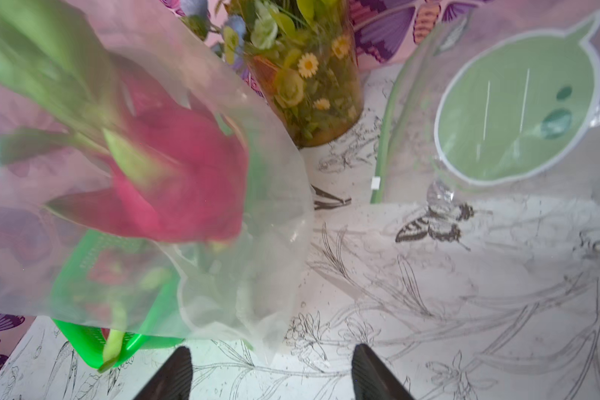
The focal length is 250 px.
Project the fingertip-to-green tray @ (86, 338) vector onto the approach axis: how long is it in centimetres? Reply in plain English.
Roughly 14.7 cm.

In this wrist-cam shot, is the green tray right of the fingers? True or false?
False.

